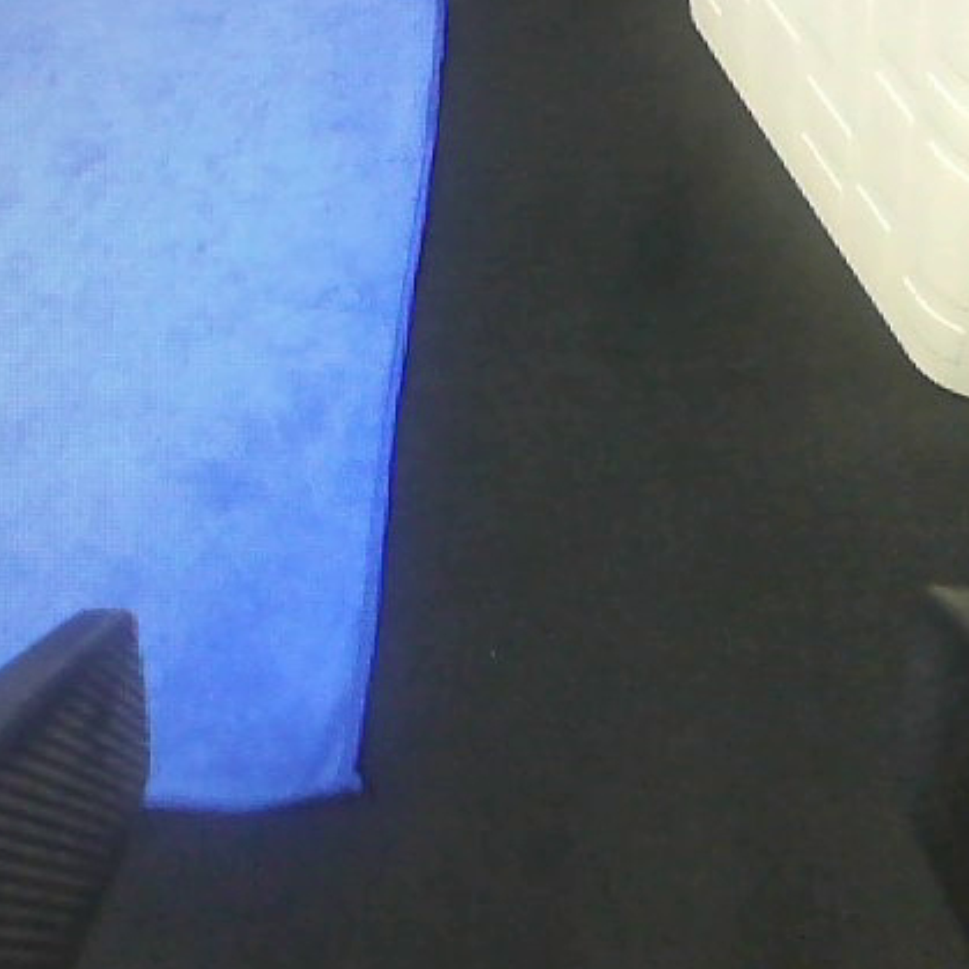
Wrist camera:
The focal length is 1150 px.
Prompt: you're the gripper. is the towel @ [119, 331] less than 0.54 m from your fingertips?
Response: yes

